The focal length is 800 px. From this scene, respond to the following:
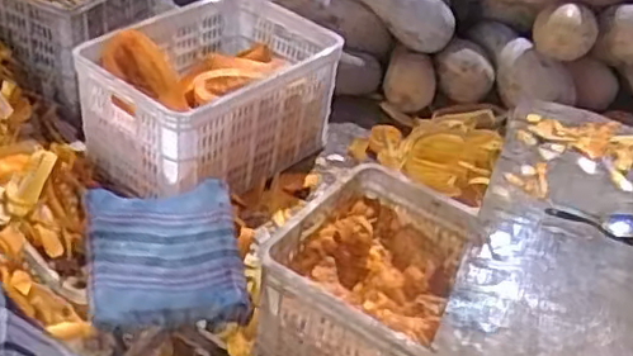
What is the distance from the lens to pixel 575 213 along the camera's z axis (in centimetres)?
142.2

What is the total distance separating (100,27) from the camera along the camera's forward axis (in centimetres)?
182.5

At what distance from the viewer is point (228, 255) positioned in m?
1.27

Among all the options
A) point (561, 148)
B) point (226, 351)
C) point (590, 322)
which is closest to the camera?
point (590, 322)

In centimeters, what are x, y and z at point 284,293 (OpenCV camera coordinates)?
(-5.1, 18.7, 129.8)

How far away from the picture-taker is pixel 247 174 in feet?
5.91

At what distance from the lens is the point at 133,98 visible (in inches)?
62.21

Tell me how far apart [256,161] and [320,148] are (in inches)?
9.64

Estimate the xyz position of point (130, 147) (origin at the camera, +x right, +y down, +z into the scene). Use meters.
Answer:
(-0.392, -0.064, 1.681)

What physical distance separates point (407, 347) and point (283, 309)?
24.2cm

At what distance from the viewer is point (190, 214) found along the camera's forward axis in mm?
1328

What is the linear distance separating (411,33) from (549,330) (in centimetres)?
114.3

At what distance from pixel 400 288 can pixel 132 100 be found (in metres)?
0.64

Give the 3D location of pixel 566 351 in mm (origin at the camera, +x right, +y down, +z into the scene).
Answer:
(359, 250, 1167)

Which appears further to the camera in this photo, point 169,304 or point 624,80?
point 624,80

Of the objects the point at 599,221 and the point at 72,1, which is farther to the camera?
the point at 72,1

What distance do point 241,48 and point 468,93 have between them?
63.0 cm

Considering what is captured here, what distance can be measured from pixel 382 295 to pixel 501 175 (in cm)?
32.3

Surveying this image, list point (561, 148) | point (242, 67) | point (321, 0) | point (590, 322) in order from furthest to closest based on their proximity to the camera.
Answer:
point (321, 0), point (242, 67), point (561, 148), point (590, 322)

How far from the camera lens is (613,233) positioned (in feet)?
4.60

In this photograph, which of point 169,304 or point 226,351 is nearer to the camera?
point 169,304

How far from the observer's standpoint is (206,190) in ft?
4.55

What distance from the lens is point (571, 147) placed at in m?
1.59
